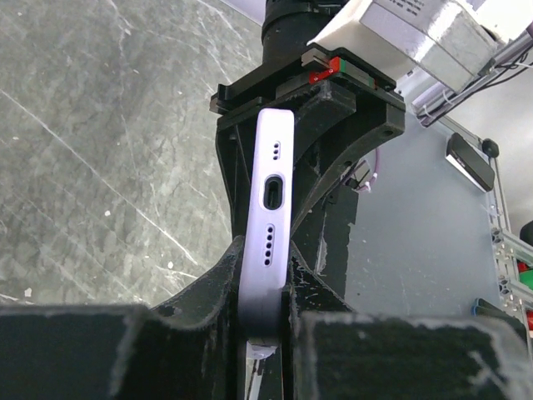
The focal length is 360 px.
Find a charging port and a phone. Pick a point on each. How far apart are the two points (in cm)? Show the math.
Charging port: at (272, 185), depth ≈ 10.6 cm
Phone: at (265, 257), depth ≈ 9.5 cm
Difference in the image plane ≈ 2.0 cm
Depth difference = 10.6 - 9.5 = 1.1 cm
Total distance = √(difference in the image plane² + depth difference²) = √(2.0² + 1.1²) = 2.3 cm
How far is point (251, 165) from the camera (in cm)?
22.8
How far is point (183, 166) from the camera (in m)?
0.497
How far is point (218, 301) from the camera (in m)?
0.082
